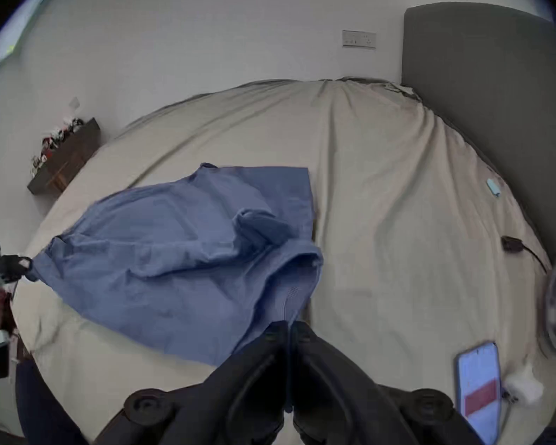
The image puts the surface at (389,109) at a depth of 55.5 centimetres.
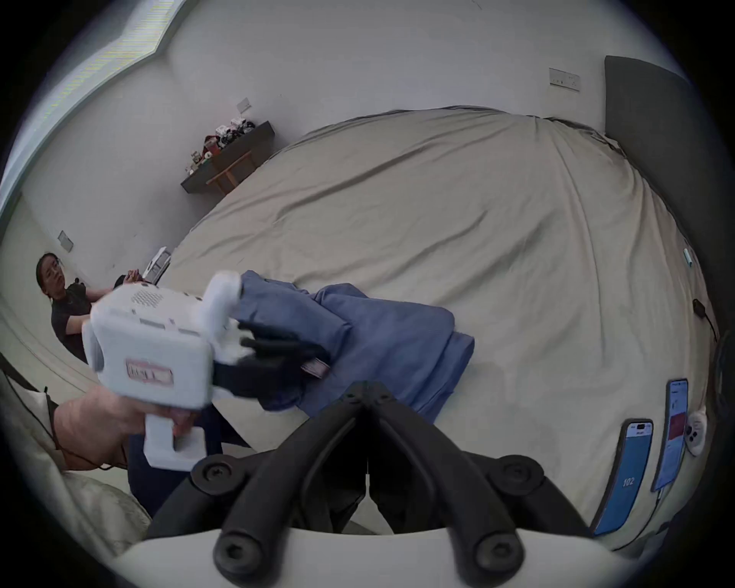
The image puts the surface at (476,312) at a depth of 23.9 centimetres.
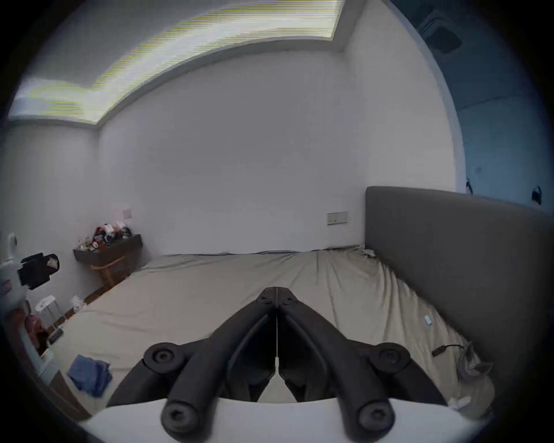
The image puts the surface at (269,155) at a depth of 119.3 centimetres.
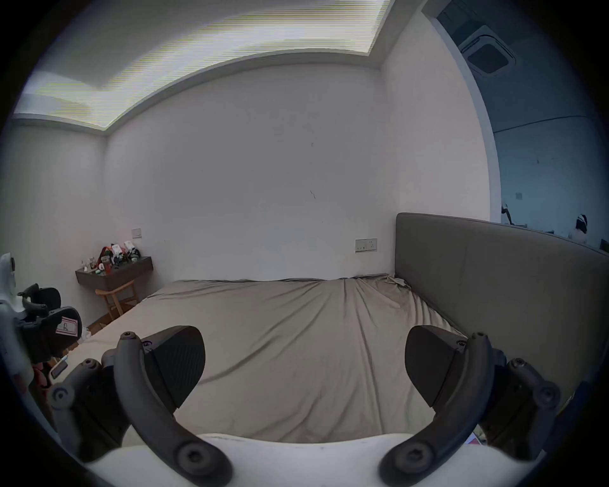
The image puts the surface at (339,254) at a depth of 135.5 centimetres.
